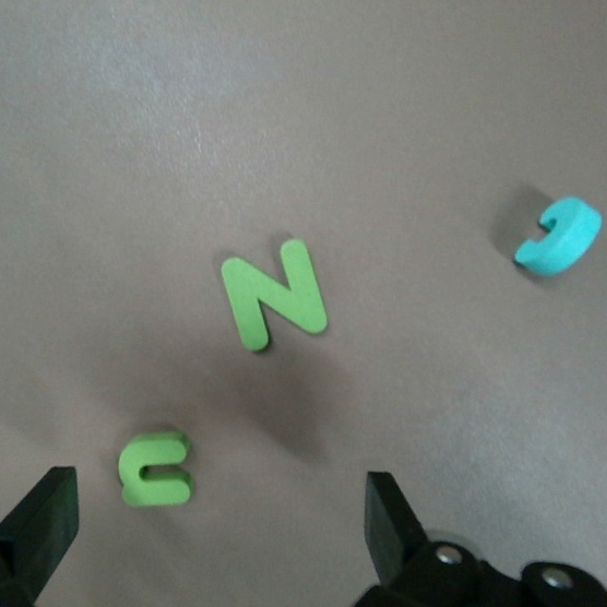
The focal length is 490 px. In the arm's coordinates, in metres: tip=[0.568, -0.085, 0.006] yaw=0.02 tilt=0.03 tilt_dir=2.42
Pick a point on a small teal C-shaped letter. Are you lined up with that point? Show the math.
Small teal C-shaped letter: at (570, 221)
Going straight down, the gripper lands at: (225, 479)
Error right in the picture ≈ 0.108 m
Error up in the picture ≈ 0.088 m
Picture right, in the arm's axes = (cos(yaw), sin(yaw)) = (cos(0.02), sin(0.02)) = (1.000, 0.020)
Picture up, in the arm's axes = (-sin(yaw), cos(yaw)) = (-0.020, 1.000)
Move = error right × picture right + error up × picture up = 0.108 × (1.000, 0.020) + 0.088 × (-0.020, 1.000) = (0.106, 0.090) m
New position = tip + move = (0.568, -0.085) + (0.106, 0.090) = (0.674, 0.005) m
Distance to move = √(0.106² + 0.090²) = 0.139 m
Lined up (within 0.02 m)? 0.139 ≥ 0.02, so no
